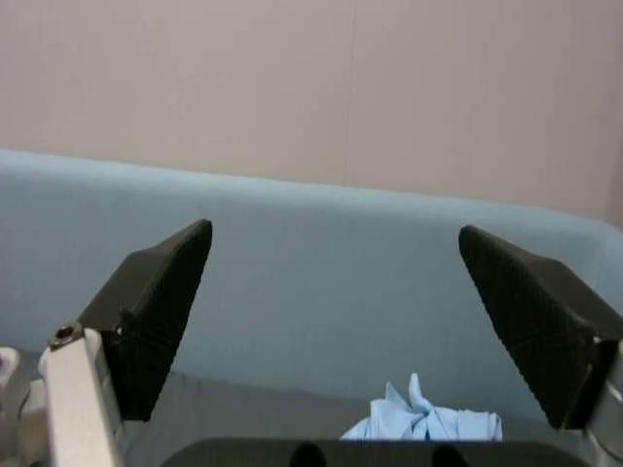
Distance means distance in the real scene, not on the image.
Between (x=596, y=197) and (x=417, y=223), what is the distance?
540 millimetres

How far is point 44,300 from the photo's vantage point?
798mm

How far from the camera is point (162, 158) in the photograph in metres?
0.88

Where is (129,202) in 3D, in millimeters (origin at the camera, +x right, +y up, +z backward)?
(-437, 62, -771)

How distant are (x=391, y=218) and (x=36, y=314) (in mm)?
913

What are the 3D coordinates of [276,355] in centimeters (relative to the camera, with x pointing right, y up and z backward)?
(-7.6, -22.0, -77.4)

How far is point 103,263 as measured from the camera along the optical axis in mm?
783

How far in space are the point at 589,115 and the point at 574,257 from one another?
12.28 inches

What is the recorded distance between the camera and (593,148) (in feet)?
2.72

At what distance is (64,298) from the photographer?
31.30 inches

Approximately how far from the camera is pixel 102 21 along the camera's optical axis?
0.83 metres

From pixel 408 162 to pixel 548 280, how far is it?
80.4cm

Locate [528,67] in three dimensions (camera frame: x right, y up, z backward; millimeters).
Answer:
(567, 326, -803)

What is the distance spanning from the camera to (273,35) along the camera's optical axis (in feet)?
2.68

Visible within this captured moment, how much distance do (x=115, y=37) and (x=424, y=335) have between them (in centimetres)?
98.2

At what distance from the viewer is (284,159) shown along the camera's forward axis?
2.837 feet

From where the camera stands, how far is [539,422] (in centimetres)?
73.8

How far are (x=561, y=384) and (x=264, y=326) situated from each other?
72.4cm
